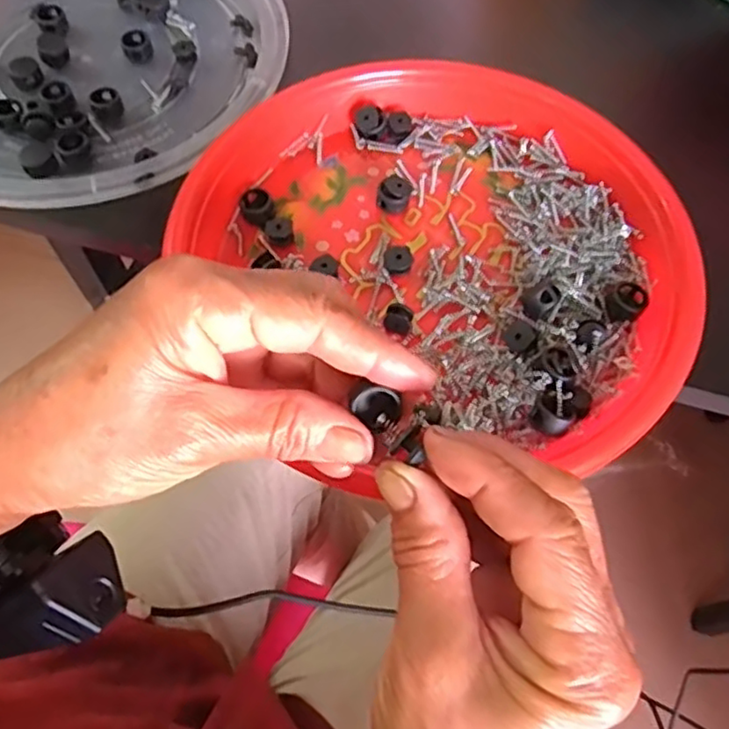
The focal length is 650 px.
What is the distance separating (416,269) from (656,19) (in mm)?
331

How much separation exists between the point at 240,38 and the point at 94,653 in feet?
1.35

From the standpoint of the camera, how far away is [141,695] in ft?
1.33

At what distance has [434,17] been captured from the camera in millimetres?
553

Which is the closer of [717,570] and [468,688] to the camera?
[468,688]

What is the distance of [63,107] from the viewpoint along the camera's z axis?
363 millimetres

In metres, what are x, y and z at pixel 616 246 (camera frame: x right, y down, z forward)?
(0.124, -0.058, 0.320)

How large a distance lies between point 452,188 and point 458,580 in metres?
0.22

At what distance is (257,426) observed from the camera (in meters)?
0.19

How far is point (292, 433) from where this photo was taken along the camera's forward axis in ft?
0.64

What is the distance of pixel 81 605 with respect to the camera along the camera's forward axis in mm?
224

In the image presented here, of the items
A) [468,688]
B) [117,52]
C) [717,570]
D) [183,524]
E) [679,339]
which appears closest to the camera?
[468,688]

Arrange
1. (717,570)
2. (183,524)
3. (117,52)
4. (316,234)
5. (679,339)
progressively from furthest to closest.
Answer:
(717,570) > (183,524) > (117,52) > (316,234) > (679,339)

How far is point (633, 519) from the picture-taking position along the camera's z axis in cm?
111.5

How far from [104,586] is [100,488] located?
0.07 meters

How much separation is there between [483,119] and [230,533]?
0.35 meters

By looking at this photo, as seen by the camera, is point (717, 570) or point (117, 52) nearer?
point (117, 52)

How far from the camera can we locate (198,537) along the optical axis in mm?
495

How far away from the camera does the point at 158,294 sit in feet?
0.58

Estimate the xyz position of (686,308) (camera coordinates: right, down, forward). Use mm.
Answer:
(143, -25, 289)

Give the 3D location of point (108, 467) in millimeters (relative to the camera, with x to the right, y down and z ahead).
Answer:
(-71, 28, 179)

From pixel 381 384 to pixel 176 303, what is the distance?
2.55 inches
